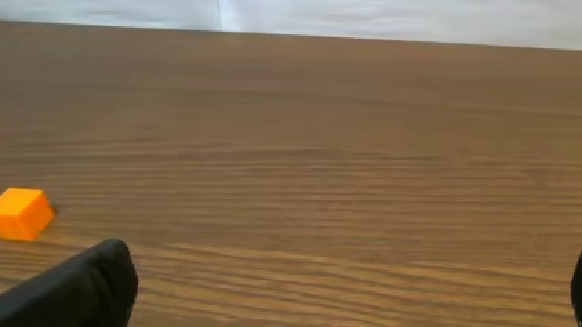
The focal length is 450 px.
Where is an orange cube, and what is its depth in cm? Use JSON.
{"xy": [18, 214], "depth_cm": 31.2}
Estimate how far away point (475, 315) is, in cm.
28.1
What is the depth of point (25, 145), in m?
0.417
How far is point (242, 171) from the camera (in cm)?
39.1
